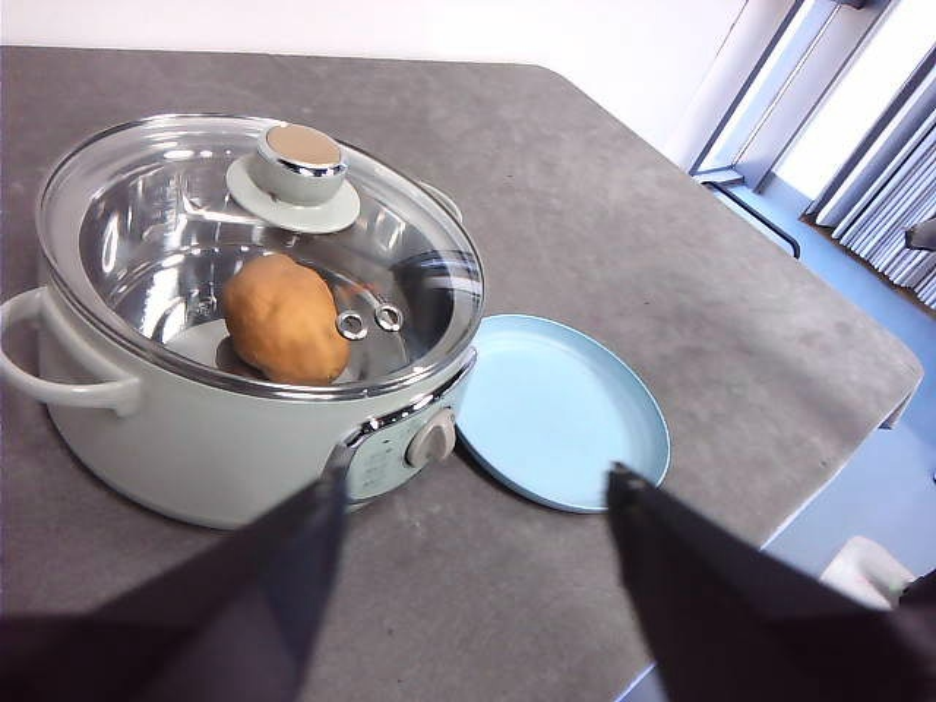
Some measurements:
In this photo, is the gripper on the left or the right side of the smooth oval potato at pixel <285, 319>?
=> right
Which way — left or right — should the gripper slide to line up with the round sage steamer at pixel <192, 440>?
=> left
